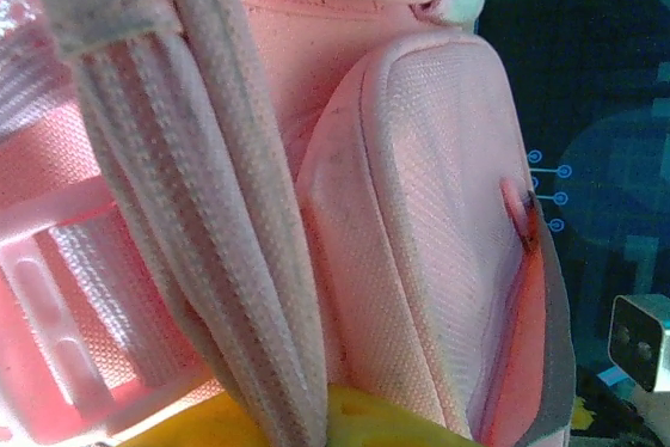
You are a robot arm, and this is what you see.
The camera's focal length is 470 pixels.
If the glossy pink plastic buckle were pushed a little toward the right edge of the frame, would it get farther from the centre? Answer: No
Would the glossy pink plastic buckle survive a crop that discards everything to the right of the gripper? Answer: Yes
